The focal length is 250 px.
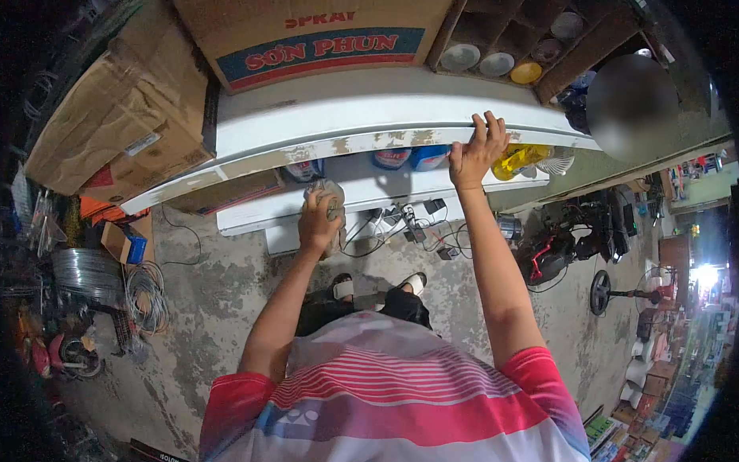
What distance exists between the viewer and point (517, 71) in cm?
29.8

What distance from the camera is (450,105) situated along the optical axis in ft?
1.000

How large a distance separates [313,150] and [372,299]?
3.524 ft

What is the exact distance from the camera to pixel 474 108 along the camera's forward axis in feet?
1.003

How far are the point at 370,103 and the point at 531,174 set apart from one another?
29.50 inches

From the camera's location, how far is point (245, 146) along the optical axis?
0.258 meters

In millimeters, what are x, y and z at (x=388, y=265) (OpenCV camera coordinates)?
(102, 181, 1285)

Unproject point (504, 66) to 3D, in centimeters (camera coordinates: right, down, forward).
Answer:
(21.4, -26.8, 28.2)

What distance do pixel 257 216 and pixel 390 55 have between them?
0.524 metres

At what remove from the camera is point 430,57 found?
275 millimetres

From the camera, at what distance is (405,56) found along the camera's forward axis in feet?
0.886

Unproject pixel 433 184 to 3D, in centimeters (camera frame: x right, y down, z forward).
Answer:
(18.1, -13.3, 67.3)

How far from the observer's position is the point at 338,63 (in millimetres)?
258

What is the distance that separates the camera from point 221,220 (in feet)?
1.985

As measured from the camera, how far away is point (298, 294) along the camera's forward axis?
402mm

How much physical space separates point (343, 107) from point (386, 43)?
0.106m

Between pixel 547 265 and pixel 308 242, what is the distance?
1.172 meters

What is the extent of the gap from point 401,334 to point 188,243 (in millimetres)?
1338
